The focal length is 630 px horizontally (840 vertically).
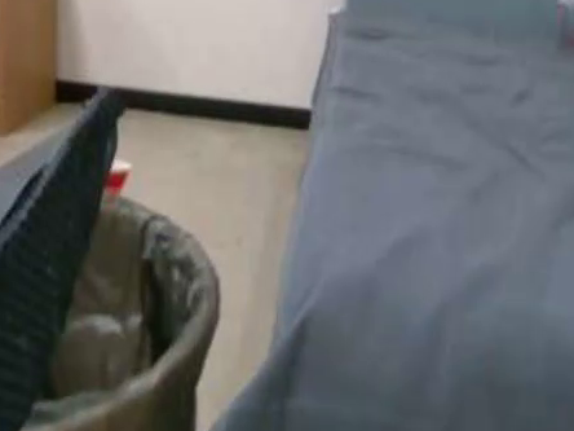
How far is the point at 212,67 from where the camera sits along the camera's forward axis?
177.1 cm

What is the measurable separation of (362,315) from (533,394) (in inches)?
3.43

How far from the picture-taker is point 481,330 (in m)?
0.311

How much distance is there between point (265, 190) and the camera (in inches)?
54.71

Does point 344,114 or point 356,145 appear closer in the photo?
point 356,145

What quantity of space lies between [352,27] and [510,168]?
0.647 meters

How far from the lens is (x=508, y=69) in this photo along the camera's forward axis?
925mm

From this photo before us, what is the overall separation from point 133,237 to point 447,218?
22.3cm

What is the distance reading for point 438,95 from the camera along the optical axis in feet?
2.279

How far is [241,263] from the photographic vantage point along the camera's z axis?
3.596ft

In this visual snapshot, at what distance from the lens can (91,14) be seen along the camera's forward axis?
174.2cm

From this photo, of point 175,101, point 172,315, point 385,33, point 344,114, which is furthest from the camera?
point 175,101

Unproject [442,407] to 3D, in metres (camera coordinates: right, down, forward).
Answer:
(0.076, 0.069, 0.306)

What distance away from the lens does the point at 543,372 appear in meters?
0.304

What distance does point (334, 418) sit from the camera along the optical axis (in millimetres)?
312

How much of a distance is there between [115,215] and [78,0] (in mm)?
1402

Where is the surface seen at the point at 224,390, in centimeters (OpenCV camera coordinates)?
(-7.5, 16.1, 81.2)

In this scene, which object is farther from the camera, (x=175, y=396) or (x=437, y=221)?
(x=437, y=221)

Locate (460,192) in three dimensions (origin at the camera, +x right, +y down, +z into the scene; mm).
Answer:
(124, -12, 441)

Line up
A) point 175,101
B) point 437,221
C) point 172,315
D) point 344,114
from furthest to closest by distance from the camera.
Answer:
1. point 175,101
2. point 344,114
3. point 172,315
4. point 437,221

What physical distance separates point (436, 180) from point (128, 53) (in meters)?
1.456

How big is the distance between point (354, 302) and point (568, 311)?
0.360 feet

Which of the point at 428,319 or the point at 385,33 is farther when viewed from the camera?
the point at 385,33
